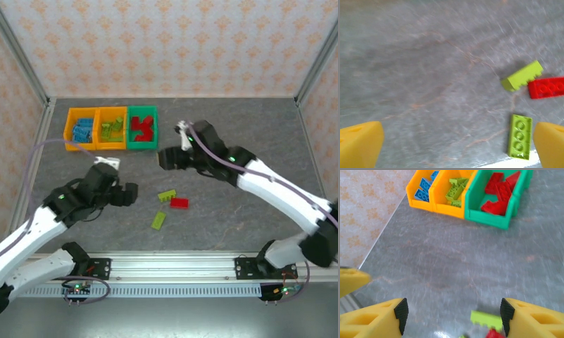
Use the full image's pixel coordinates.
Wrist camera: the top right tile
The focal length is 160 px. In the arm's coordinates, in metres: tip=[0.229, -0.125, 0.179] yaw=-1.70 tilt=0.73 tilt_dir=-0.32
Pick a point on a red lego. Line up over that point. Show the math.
Red lego: pixel (549, 87)
Where the gripper would land: (442, 119)
Gap right in the picture ≈ 0.181 m
Gap up in the picture ≈ 0.049 m
Picture right, in the arm's axes = (cos(yaw), sin(yaw)) = (cos(-1.70), sin(-1.70)) = (-0.129, -0.992)
Picture up, in the arm's axes = (-sin(yaw), cos(yaw)) = (0.992, -0.129)
Move = gap right × picture right + gap up × picture up = 0.181 × (-0.129, -0.992) + 0.049 × (0.992, -0.129) = (0.025, -0.186) m
Goal = tip + move = (0.229, -0.125) + (0.025, -0.186) = (0.254, -0.311) m
Length of the move = √(0.025² + (-0.186)²) = 0.188 m
Already lined up (within 0.02 m)? 0.188 ≥ 0.02, so no
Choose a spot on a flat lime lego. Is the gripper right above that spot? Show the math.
Flat lime lego: pixel (520, 136)
Where the gripper would land: (442, 119)
Gap right in the picture ≈ 0.124 m
Gap up in the picture ≈ -0.028 m
Picture right, in the arm's axes = (cos(yaw), sin(yaw)) = (cos(-1.70), sin(-1.70)) = (-0.129, -0.992)
Picture up, in the arm's axes = (-sin(yaw), cos(yaw)) = (0.992, -0.129)
Move = gap right × picture right + gap up × picture up = 0.124 × (-0.129, -0.992) + (-0.028) × (0.992, -0.129) = (-0.044, -0.119) m
Goal = tip + move = (0.229, -0.125) + (-0.044, -0.119) = (0.185, -0.244) m
Length of the move = √((-0.044)² + (-0.119)²) = 0.127 m
Lined up (within 0.02 m)? 0.127 ≥ 0.02, so no
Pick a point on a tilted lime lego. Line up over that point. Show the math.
Tilted lime lego: pixel (522, 76)
Where the gripper would land: (442, 119)
Gap right in the picture ≈ 0.126 m
Gap up in the picture ≈ 0.065 m
Picture right, in the arm's axes = (cos(yaw), sin(yaw)) = (cos(-1.70), sin(-1.70)) = (-0.129, -0.992)
Picture up, in the arm's axes = (-sin(yaw), cos(yaw)) = (0.992, -0.129)
Move = gap right × picture right + gap up × picture up = 0.126 × (-0.129, -0.992) + 0.065 × (0.992, -0.129) = (0.048, -0.133) m
Goal = tip + move = (0.229, -0.125) + (0.048, -0.133) = (0.277, -0.258) m
Length of the move = √(0.048² + (-0.133)²) = 0.141 m
Already lined up (within 0.02 m)? 0.141 ≥ 0.02, so no
